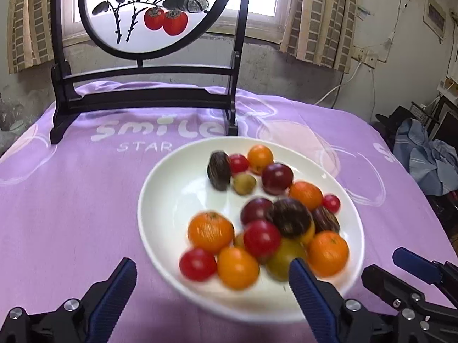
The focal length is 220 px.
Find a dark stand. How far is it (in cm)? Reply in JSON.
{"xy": [70, 103], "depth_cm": 34.9}
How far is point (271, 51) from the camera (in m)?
0.796
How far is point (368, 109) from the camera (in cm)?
95.0
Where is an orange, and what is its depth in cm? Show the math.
Position in the image: (210, 232)
Endpoints: (189, 223), (233, 239)
Size in the image = sqrt((233 - 189)^2 + (239 - 223)^2) = 47 px
Real size ≈ 4.2 cm
Distance from the camera = focal length * real size / size in the image = 220 * 4.2 / 47 = 19.7 cm
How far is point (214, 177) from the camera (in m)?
0.251
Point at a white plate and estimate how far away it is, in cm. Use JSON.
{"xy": [176, 190], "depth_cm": 25.7}
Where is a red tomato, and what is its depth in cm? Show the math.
Position in the image: (198, 265)
Endpoints: (181, 257), (215, 273)
Size in the image = sqrt((215 - 181)^2 + (273 - 257)^2) = 38 px
Real size ≈ 3.1 cm
Distance from the camera = focal length * real size / size in the image = 220 * 3.1 / 38 = 17.9 cm
